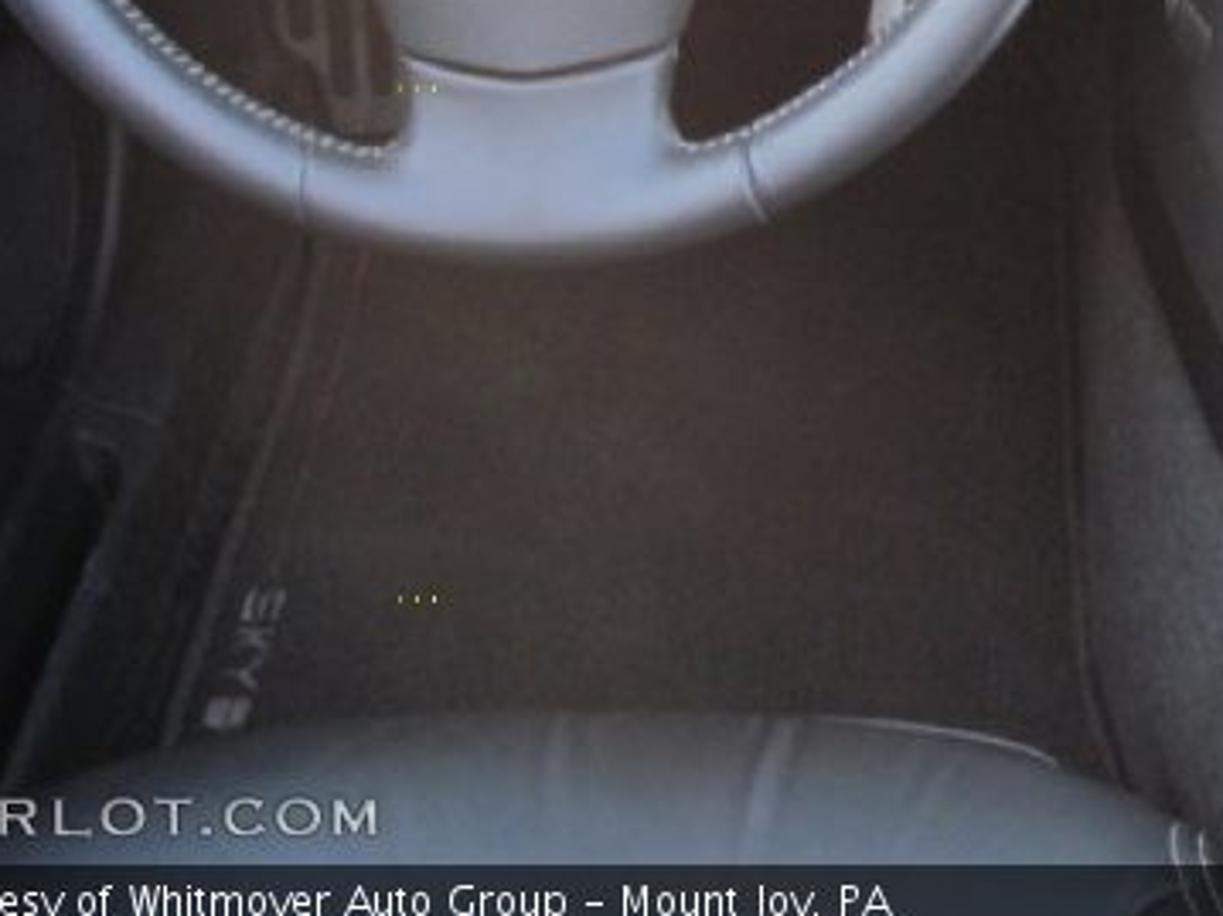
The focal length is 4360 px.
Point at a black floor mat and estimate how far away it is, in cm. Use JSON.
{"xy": [686, 471], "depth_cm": 191.7}
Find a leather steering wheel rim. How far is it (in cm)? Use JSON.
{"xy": [478, 120], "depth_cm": 132.1}
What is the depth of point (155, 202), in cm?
184.5
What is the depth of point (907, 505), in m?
1.894
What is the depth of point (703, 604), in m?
1.849
